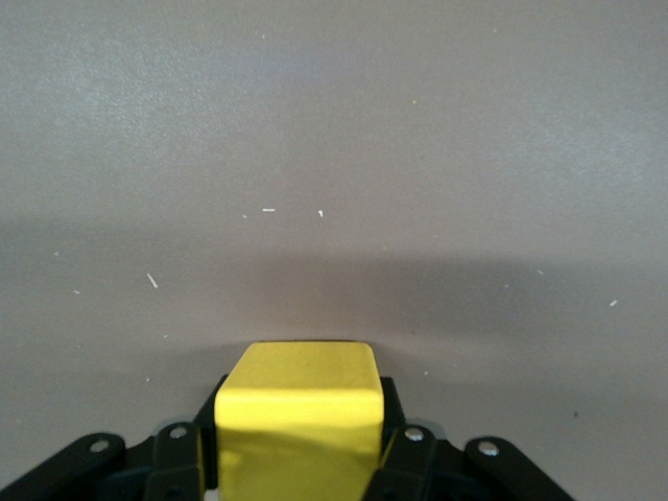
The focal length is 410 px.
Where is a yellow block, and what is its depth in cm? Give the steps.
Location: (300, 404)
Edge pixels: (215, 421), (382, 421)
Span in the image = 382 - 215 = 167 px
Physical span ~ 4.9 cm
Depth = focal length * physical span / span in the image = 410 * 4.9 / 167 = 12.0 cm
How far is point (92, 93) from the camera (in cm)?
14.9
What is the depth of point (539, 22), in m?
0.154
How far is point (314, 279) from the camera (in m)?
0.164
